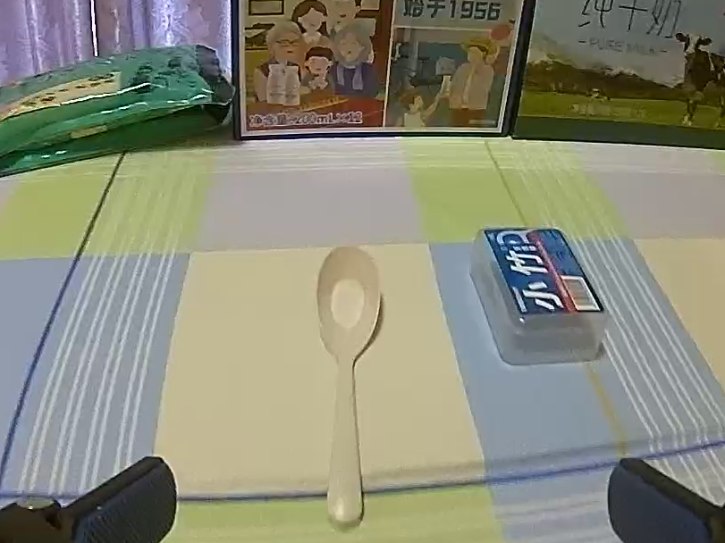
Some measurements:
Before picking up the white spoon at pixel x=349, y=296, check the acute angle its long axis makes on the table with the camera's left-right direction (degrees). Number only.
87

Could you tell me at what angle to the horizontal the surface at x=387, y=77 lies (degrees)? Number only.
88

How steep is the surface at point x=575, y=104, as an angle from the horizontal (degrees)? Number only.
88

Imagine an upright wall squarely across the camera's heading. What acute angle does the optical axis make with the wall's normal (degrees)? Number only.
38

